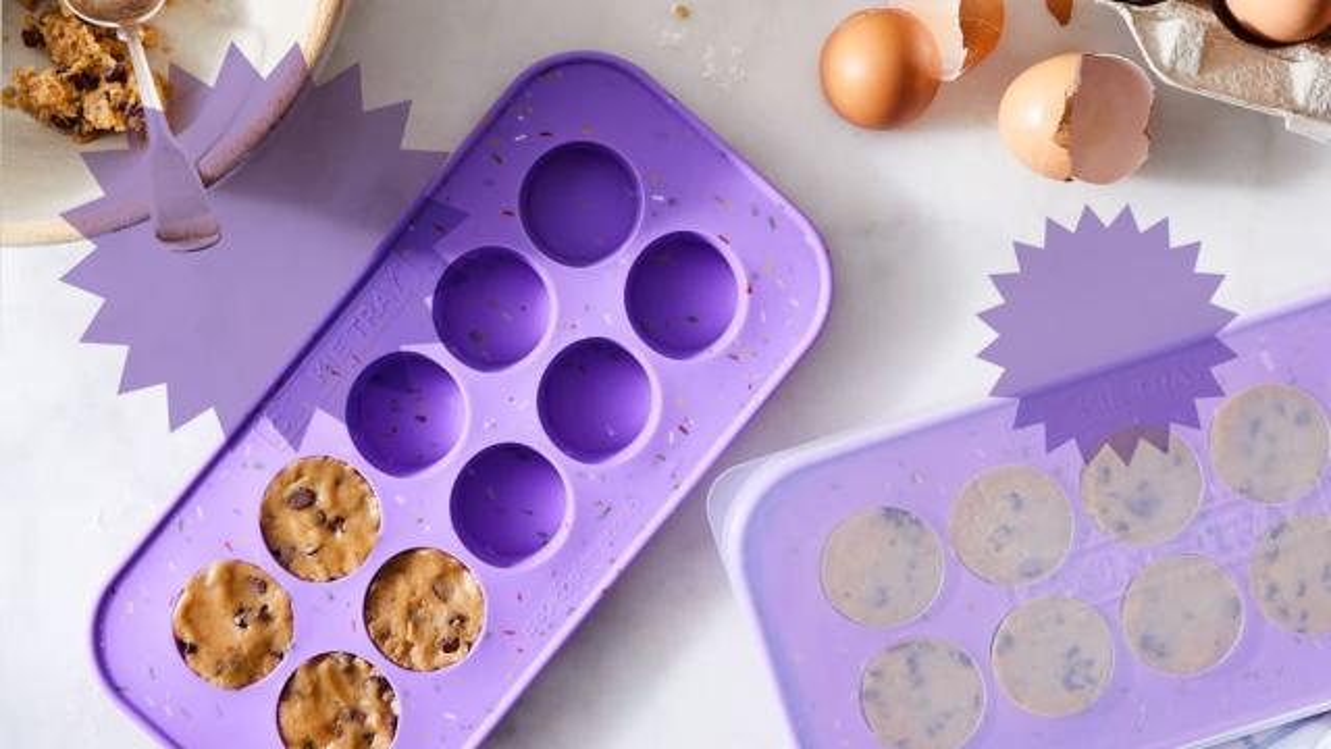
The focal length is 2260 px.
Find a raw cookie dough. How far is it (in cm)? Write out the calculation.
Position in the image: (319, 519)
Opposite edges: (306, 458), (331, 579)
Size in the image = √((331 − 306)² + (579 − 458)²) = 124 px
True size ≈ 4.5 cm
Depth = focal length × true size ÷ size in the image = 2260 × 4.5 ÷ 124 = 82.0 cm
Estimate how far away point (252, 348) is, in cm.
83.9
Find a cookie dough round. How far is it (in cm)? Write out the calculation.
Position in the image: (231, 623)
Opposite edges: (227, 560), (238, 687)
Size in the image = √((238 − 227)² + (687 − 560)²) = 127 px
True size ≈ 4.7 cm
Depth = focal length × true size ÷ size in the image = 2260 × 4.7 ÷ 127 = 83.6 cm
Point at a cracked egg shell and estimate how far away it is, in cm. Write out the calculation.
Position in the image: (1080, 117)
Opposite edges: (999, 119), (1149, 117)
Size in the image = √((1149 − 999)² + (119 − 117)²) = 150 px
True size ≈ 5.2 cm
Depth = focal length × true size ÷ size in the image = 2260 × 5.2 ÷ 150 = 78.3 cm
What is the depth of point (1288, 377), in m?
0.830
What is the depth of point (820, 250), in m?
0.822
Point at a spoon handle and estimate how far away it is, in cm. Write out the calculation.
Position in the image: (169, 167)
Opposite edges: (127, 28), (194, 248)
Size in the image = √((194 − 127)² + (248 − 28)²) = 230 px
True size ≈ 7.8 cm
Depth = focal length × true size ÷ size in the image = 2260 × 7.8 ÷ 230 = 76.6 cm
